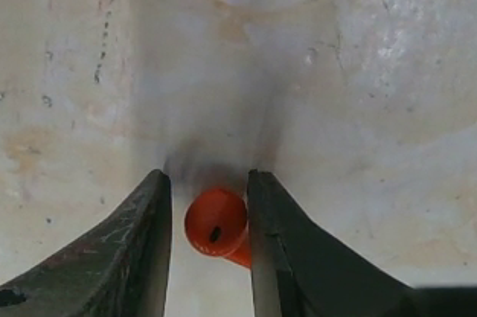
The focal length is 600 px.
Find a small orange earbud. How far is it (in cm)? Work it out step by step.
Pixel: (217, 221)
Edges: (217, 186), (217, 256)
Size in the image = 256 - 186 = 70 px
True size: about 1.7 cm
Depth = focal length * true size / size in the image = 600 * 1.7 / 70 = 14.6 cm
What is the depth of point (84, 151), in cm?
14.8
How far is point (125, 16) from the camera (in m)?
0.13
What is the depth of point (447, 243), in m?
0.16
